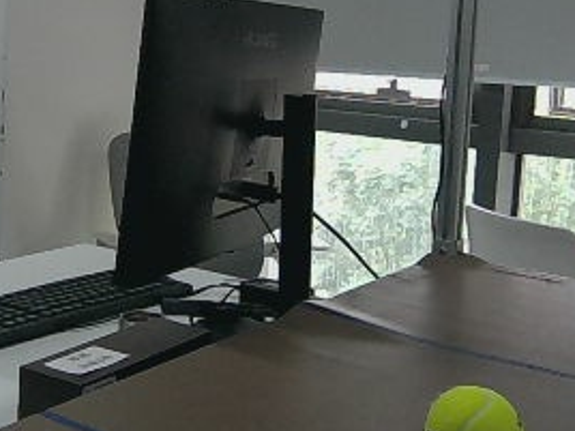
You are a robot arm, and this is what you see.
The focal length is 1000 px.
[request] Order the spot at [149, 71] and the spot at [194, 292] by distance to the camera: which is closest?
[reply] The spot at [149, 71]
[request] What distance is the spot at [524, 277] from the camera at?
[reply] 1347 millimeters
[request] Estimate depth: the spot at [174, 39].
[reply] 1045 millimeters
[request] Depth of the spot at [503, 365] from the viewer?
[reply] 995 millimeters
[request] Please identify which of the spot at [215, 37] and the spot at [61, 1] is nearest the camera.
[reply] The spot at [215, 37]
